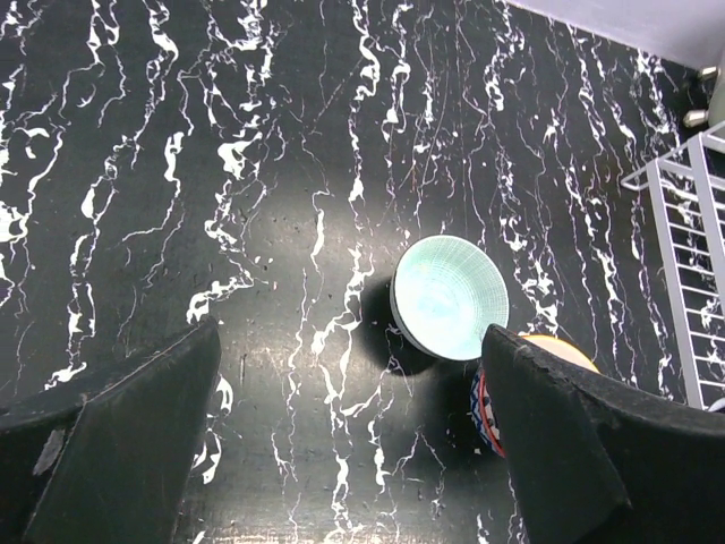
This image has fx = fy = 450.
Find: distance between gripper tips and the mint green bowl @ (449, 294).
0.279 meters

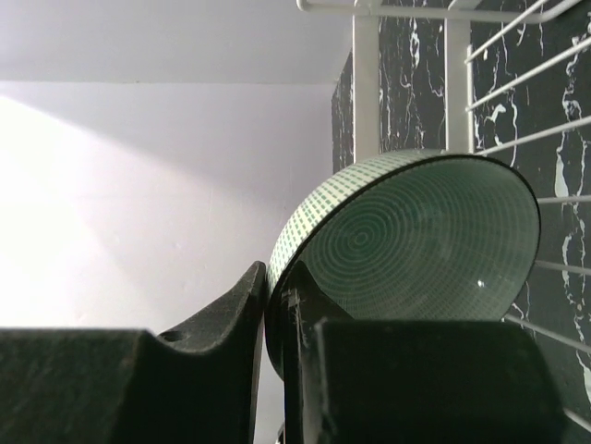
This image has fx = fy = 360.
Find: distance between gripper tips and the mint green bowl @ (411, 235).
0.067 meters

